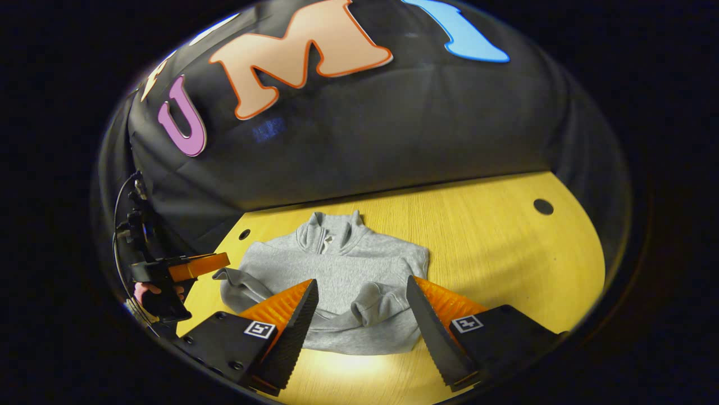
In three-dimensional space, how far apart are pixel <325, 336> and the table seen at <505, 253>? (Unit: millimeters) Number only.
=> 302
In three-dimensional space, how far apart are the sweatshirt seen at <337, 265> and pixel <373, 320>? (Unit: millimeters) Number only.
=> 122
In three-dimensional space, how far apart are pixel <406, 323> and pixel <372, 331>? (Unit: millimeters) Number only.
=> 45
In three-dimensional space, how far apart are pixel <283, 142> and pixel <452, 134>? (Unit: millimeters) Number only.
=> 384
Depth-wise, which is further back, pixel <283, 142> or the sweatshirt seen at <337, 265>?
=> pixel <283, 142>
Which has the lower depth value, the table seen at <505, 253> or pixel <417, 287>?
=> pixel <417, 287>
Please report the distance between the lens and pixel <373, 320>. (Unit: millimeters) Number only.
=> 179
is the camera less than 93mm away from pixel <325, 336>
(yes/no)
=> No.
